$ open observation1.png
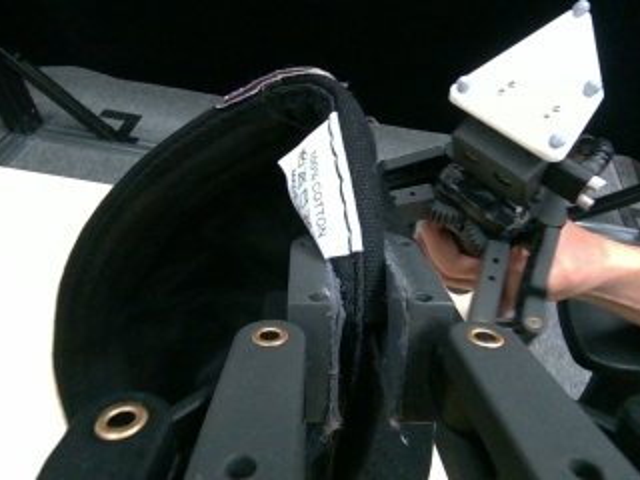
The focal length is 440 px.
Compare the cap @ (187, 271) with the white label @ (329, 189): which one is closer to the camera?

The white label.

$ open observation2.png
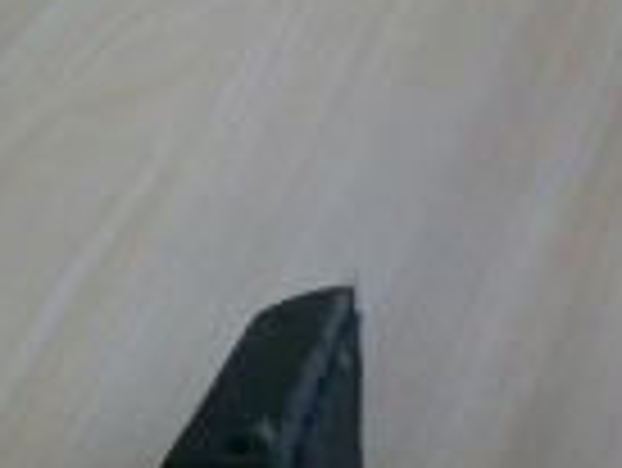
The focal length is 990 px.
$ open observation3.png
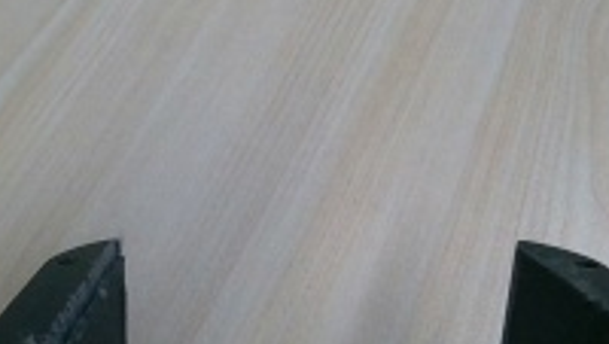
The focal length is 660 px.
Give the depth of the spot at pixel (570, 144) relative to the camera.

7.0 in.

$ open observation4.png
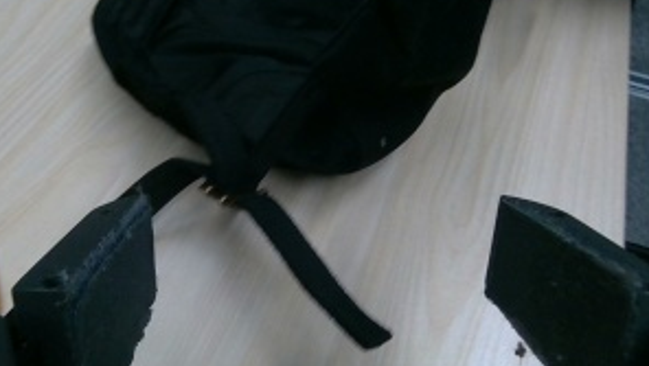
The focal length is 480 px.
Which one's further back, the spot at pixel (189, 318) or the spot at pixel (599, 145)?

The spot at pixel (599, 145).

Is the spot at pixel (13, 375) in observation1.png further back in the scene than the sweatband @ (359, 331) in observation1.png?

Yes.

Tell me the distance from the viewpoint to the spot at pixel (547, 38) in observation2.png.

9.7 in.

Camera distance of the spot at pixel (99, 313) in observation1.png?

6.5 in.

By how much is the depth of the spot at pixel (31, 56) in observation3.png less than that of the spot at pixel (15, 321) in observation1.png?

6.1 in.

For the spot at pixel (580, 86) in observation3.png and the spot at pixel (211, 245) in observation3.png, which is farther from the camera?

The spot at pixel (580, 86) in observation3.png.

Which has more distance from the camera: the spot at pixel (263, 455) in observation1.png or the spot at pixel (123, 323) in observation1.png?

The spot at pixel (123, 323) in observation1.png.

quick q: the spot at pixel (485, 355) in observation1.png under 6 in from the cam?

Yes.

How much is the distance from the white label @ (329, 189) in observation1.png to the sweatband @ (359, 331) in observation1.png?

1.3 in.

